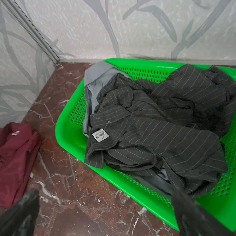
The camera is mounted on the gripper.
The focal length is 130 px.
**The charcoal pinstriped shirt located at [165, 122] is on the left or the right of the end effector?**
In the photo, the charcoal pinstriped shirt located at [165, 122] is found to the right of the gripper.

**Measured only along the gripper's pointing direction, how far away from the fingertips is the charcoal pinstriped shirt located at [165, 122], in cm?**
Projected onto the approach axis, the distance from the fingertips to the charcoal pinstriped shirt located at [165, 122] comes to 14.7 cm.

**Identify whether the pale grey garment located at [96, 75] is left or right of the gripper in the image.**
From the hand's current position, the pale grey garment located at [96, 75] is to the left.

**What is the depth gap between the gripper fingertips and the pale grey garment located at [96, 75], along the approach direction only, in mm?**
Measured along the approach axis, the fingertips are short of the pale grey garment located at [96, 75] by 316 mm.

